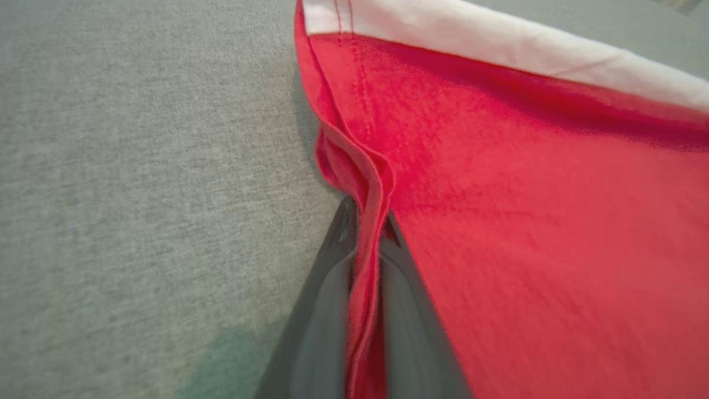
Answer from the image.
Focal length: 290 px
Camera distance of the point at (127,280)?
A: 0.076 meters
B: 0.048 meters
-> A: 0.076 meters
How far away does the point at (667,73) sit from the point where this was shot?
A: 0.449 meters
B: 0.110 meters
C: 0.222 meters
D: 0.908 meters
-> B: 0.110 meters
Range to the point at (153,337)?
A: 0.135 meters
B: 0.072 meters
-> B: 0.072 meters
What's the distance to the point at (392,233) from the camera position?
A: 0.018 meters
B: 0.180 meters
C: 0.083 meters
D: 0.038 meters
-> C: 0.083 meters
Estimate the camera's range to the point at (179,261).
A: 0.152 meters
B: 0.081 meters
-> B: 0.081 meters
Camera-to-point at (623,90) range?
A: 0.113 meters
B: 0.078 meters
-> A: 0.113 meters
